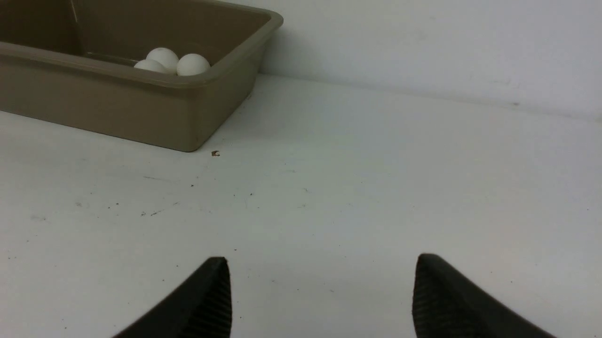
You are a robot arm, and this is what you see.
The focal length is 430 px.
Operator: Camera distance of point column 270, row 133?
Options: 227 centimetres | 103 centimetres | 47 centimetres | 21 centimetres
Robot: 47 centimetres
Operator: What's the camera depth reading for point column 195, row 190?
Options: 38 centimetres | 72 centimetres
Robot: 38 centimetres
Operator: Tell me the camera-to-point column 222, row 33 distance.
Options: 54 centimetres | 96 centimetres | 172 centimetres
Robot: 54 centimetres
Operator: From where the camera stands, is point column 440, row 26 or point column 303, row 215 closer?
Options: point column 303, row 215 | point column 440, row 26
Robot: point column 303, row 215
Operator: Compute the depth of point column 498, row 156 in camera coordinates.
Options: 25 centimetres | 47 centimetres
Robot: 47 centimetres
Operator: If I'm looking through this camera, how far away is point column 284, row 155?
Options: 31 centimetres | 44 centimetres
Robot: 44 centimetres
